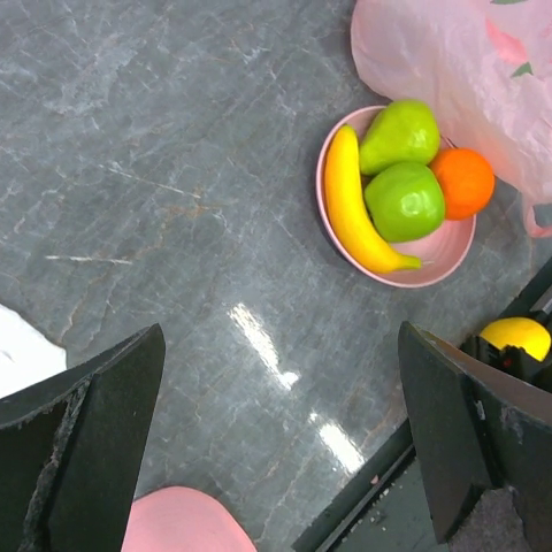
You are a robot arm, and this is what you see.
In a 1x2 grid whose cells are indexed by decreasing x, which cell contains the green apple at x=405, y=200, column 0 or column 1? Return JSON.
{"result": "column 0"}
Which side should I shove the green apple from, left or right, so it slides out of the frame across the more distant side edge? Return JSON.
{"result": "right"}
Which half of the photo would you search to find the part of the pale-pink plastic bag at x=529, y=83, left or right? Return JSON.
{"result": "right"}
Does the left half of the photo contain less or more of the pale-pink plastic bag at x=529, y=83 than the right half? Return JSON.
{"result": "less"}
